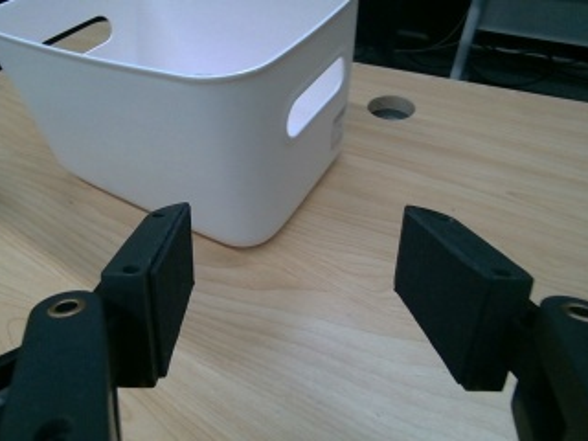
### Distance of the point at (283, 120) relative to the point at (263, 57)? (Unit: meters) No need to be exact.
0.17 meters.

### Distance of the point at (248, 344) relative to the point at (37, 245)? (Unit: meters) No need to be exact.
0.21 meters.

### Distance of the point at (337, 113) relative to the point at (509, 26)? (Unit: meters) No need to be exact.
1.48 meters.

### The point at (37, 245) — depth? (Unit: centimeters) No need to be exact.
32 centimeters.

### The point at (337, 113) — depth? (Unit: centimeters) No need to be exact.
32 centimeters.

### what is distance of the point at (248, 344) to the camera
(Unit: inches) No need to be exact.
10 inches.

